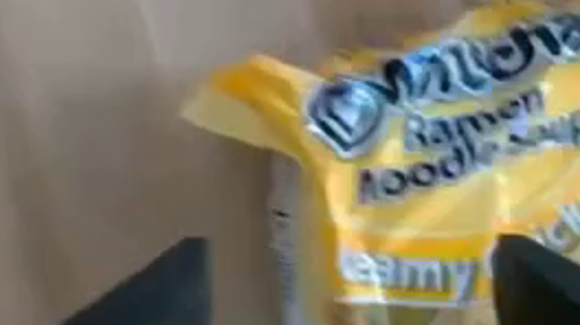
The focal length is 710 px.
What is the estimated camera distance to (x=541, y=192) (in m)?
0.167

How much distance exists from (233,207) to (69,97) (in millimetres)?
49

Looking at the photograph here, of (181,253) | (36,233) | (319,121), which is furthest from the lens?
(36,233)

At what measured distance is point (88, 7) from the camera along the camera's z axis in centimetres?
17.3

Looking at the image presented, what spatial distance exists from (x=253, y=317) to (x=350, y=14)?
8.5 centimetres

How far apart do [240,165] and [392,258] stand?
52 mm

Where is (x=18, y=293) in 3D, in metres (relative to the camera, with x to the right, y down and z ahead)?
(-0.065, 0.031, 0.171)

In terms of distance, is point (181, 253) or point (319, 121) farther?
point (319, 121)

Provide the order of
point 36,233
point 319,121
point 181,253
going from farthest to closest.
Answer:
point 36,233 → point 319,121 → point 181,253

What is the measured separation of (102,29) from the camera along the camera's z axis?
0.572ft

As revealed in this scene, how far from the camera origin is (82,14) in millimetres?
173

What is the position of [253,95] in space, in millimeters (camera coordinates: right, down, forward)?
(-8, -14, 149)

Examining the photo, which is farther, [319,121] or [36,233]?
[36,233]

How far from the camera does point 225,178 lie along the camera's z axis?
0.184 meters

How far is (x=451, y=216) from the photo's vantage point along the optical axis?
0.514 feet

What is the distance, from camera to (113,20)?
17.5cm

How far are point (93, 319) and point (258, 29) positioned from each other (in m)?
0.122

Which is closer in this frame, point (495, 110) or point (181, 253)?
point (181, 253)

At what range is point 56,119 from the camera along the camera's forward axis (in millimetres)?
172

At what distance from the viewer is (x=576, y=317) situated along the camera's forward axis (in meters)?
0.080

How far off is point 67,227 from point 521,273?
0.116 meters

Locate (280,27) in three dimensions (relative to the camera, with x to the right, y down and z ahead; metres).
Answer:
(-0.003, -0.036, 0.187)
